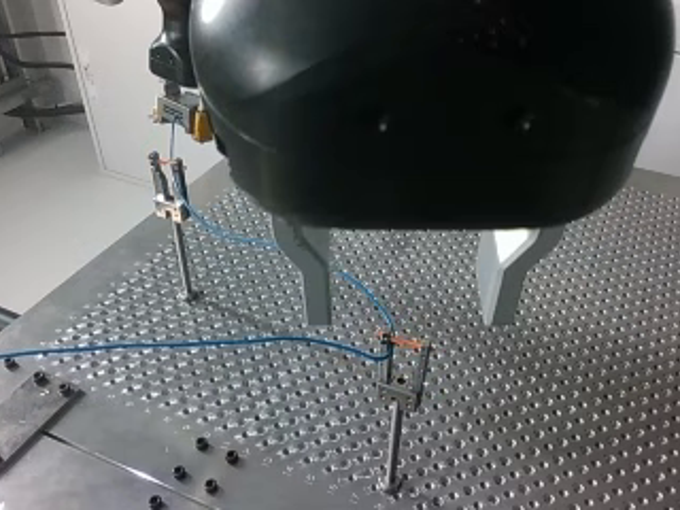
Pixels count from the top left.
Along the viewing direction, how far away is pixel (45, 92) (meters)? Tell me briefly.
Somewhere near 2.432 m.
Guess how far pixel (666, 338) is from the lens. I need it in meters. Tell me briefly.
0.662 m from the camera.
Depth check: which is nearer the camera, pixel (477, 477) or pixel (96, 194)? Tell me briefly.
Pixel (477, 477), it seems.
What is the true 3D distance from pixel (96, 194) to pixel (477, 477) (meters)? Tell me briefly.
My estimate is 1.902 m.
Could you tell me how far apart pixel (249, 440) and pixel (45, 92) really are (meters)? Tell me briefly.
I get 2.260 m.
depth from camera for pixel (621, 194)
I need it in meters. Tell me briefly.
Close to 0.885 m.
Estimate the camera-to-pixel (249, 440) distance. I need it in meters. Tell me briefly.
Around 0.553 m.
